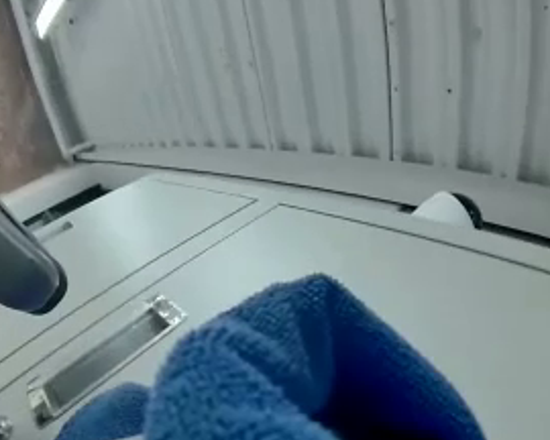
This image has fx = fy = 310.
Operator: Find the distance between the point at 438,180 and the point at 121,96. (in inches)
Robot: About 118.5 inches, straight-line.
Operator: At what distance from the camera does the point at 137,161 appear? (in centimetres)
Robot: I'd say 276.7 centimetres.
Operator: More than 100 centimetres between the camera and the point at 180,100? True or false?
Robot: true
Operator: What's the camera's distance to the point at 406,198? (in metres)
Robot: It's about 1.165 metres away.
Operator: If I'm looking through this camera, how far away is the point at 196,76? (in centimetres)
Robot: The camera is 201.1 centimetres from the point at 196,76.
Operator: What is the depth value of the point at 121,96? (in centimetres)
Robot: That's 287.3 centimetres.
